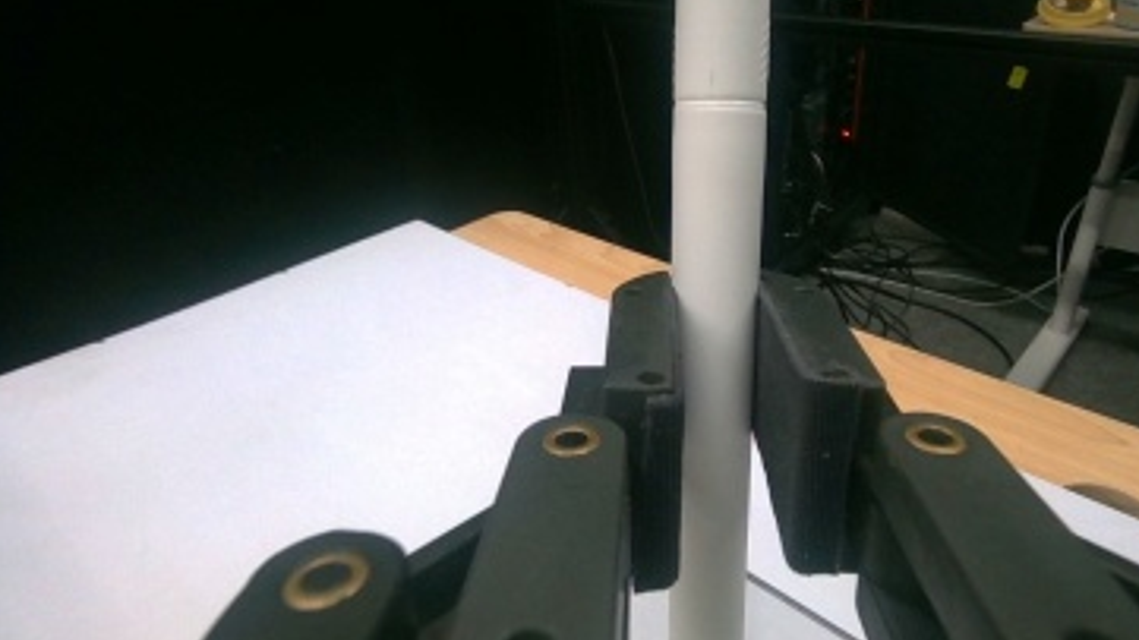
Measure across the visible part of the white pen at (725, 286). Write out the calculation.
Actual size ≈ 1.1 cm
Edges: (673, 285), (755, 288)
Size in the image = √((755 - 673)² + (288 - 285)²) = 82 px
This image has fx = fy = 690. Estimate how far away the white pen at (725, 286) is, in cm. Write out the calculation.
Distance = focal length · actual size / size in the image = 690 · 1.1 / 82 = 9.3 cm
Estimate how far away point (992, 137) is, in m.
1.630
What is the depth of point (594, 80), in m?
1.323
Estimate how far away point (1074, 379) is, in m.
1.486
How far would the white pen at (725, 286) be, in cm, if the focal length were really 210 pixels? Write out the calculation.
Distance = focal length · actual size / size in the image = 210 · 1.1 / 82 = 2.8 cm
